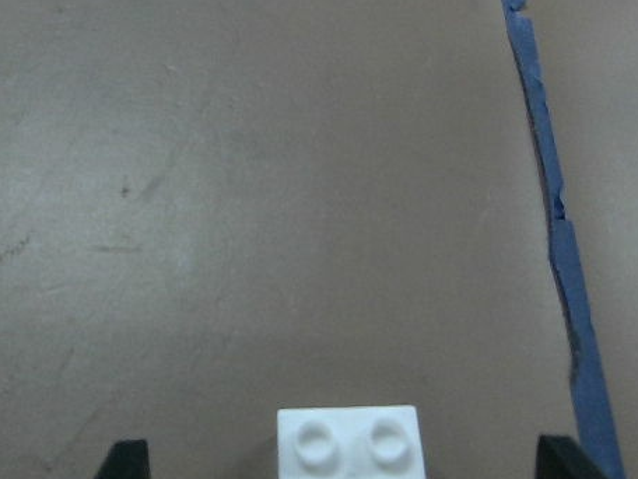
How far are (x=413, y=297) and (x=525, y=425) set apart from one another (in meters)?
0.044

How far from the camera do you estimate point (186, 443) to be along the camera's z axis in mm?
163

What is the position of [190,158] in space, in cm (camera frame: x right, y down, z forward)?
(-4.1, -2.6, 20.5)

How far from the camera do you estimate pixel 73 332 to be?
0.174 m

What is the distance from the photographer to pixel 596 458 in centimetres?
17.0

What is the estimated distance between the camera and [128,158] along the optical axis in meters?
0.203

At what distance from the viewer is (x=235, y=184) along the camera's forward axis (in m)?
0.202

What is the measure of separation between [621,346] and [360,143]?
3.85 inches

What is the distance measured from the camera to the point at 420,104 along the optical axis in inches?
8.84

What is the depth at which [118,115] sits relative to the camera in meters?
0.211

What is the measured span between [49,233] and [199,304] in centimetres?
5.0

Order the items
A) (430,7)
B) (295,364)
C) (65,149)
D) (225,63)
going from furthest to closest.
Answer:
(430,7), (225,63), (65,149), (295,364)

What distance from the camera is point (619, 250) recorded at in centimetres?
20.2

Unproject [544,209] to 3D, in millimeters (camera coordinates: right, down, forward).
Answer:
(71, -10, 208)

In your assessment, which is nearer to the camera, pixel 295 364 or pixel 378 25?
pixel 295 364

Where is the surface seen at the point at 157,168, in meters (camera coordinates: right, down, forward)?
(-0.051, -0.022, 0.202)

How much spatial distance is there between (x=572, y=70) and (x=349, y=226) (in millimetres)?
109

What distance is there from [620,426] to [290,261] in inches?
3.87

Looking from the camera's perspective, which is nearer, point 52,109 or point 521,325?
point 521,325

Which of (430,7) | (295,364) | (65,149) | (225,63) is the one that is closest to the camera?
(295,364)

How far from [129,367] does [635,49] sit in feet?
0.698

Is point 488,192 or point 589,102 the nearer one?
point 488,192

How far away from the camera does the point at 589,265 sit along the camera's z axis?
0.199 m
